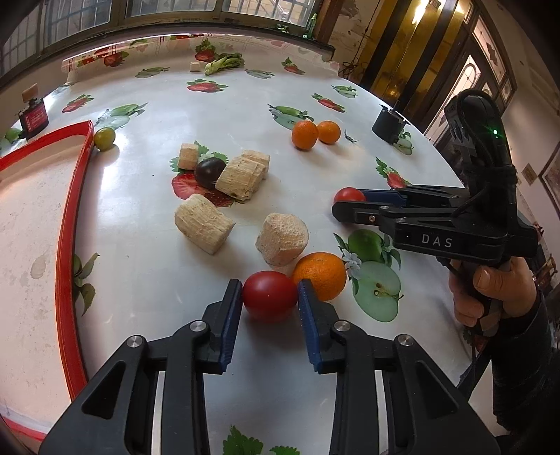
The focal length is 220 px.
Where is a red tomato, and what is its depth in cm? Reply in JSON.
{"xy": [269, 293], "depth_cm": 11.3}
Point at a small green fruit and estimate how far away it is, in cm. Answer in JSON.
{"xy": [104, 139], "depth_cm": 17.0}
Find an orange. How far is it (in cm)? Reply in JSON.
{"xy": [325, 271], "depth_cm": 13.1}
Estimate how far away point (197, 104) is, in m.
0.27
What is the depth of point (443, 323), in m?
0.16
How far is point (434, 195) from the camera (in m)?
0.15
